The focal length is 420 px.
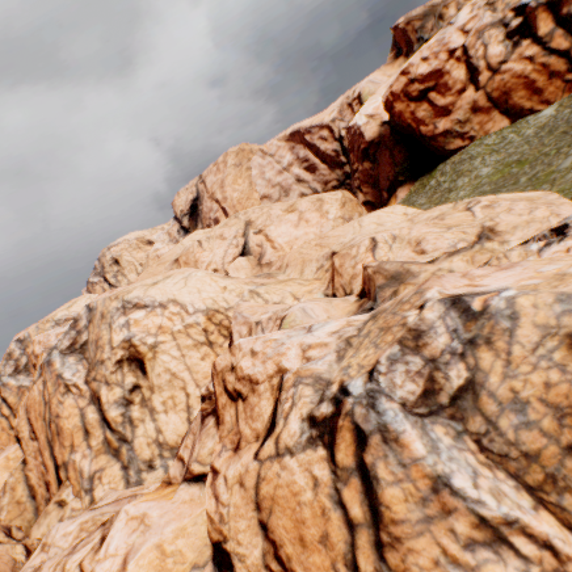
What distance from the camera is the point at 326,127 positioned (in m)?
69.9

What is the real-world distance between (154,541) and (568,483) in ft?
42.1

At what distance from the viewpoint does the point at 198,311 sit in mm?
27110

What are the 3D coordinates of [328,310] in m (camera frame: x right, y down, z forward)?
(2.18, 1.28, 22.78)

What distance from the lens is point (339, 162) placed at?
229 feet

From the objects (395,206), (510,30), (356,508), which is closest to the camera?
(356,508)

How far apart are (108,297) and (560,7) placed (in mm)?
43118

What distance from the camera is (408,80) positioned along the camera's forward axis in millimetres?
46495

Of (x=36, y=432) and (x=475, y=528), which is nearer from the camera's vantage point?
(x=475, y=528)

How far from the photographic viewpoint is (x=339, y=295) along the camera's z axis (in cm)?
2592

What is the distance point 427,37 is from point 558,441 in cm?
6540

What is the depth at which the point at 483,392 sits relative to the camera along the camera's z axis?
858cm

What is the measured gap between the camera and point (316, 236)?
39198mm

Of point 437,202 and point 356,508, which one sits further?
point 437,202

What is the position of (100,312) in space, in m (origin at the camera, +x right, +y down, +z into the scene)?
(-13.39, 1.91, 29.04)

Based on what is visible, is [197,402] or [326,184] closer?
[197,402]

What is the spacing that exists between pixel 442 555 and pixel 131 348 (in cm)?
2301

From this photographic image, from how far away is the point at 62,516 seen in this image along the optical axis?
80.8ft

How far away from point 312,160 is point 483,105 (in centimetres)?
3509

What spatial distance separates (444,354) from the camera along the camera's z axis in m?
9.25

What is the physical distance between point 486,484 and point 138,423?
2244cm

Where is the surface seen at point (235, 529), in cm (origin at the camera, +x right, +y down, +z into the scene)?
(-136, 635, 1090)

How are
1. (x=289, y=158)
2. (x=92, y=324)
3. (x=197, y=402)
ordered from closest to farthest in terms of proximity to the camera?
(x=197, y=402)
(x=92, y=324)
(x=289, y=158)
